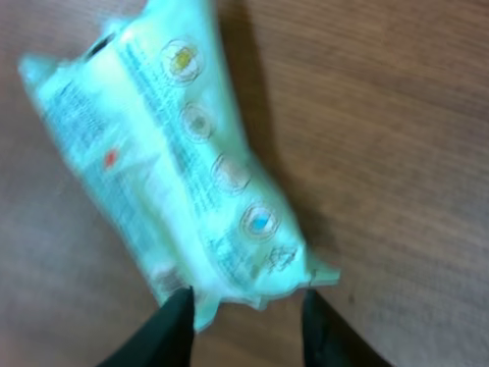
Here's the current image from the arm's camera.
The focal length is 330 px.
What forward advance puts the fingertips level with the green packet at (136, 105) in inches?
Around 1.6 inches.
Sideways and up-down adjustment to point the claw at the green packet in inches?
Left by 1.5 inches / up by 1.9 inches.
